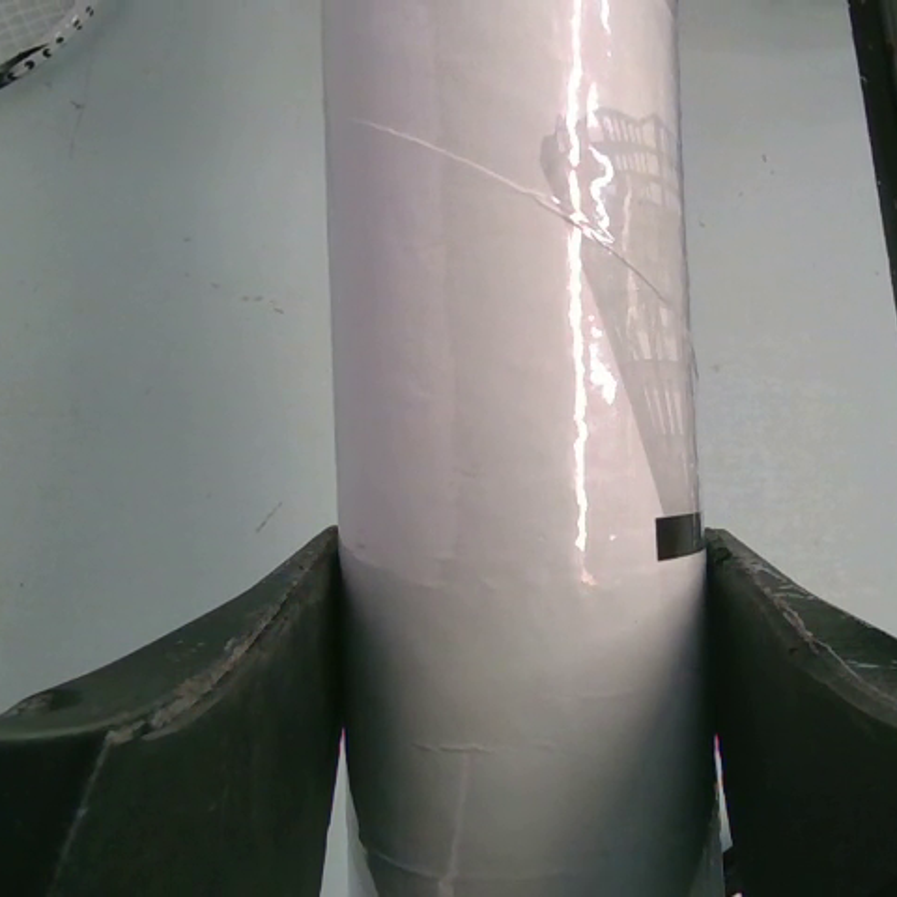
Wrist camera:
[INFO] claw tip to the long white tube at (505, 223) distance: 2.5 inches
